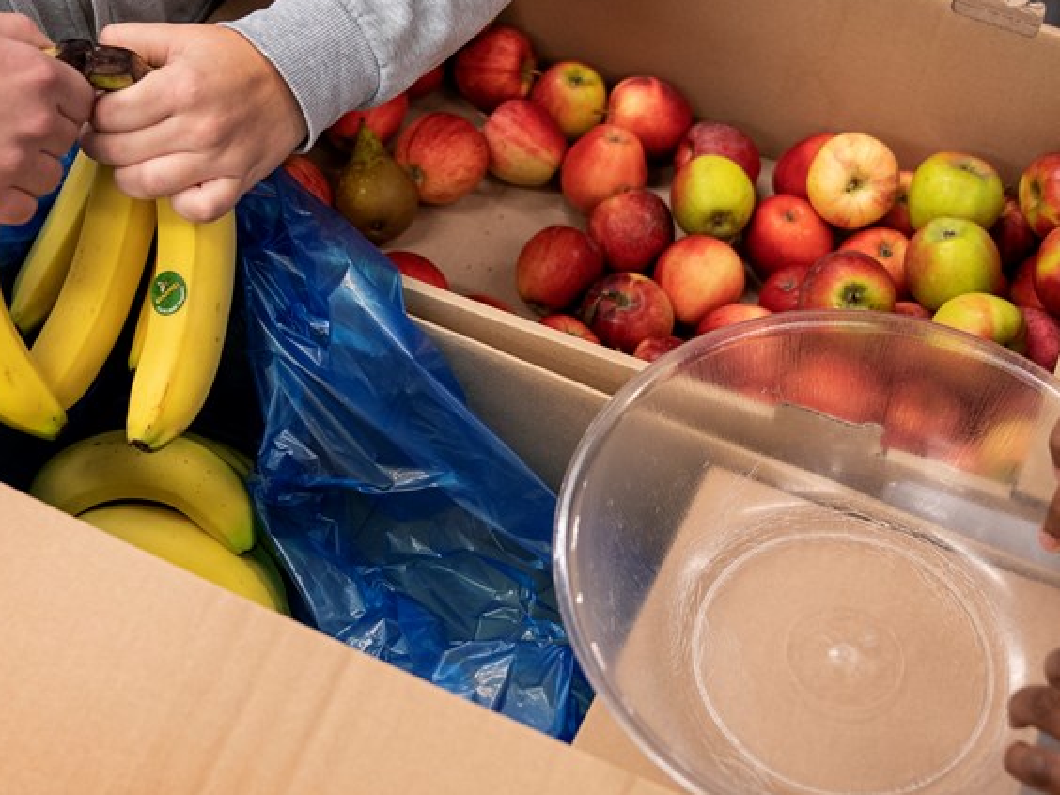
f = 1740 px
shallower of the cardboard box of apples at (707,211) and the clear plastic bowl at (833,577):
the clear plastic bowl
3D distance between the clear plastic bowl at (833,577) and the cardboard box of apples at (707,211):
35.9 centimetres
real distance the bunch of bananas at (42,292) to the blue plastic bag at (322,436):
16.3 centimetres
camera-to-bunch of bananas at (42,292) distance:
89.7 centimetres
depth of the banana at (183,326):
86.0 centimetres
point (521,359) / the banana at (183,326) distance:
17.8 centimetres
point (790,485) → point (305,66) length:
31.8 centimetres
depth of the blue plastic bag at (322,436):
92.3 centimetres
